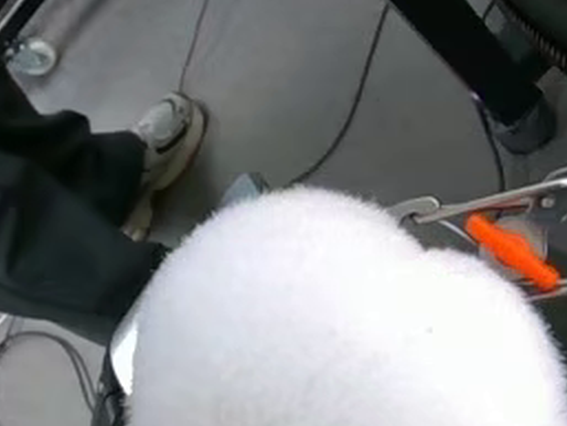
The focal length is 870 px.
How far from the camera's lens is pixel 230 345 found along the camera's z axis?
6.1 centimetres

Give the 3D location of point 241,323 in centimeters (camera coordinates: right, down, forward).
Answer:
(-0.3, 0.8, 6.2)

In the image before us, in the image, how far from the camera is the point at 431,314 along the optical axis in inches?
2.46

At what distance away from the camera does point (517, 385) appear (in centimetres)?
6.2

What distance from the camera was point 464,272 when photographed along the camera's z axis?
0.067 m

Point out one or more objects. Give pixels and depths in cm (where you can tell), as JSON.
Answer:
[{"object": "white fluffy pom-pom", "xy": [343, 405], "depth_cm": 5.8}, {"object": "metal clip", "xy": [552, 226]}]

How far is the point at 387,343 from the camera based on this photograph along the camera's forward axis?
6.0 centimetres

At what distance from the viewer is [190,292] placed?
66 mm

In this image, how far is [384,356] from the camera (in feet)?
0.194

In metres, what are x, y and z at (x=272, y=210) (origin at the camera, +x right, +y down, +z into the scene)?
(-0.001, 0.000, 0.070)

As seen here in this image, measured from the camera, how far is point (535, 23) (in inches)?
6.32
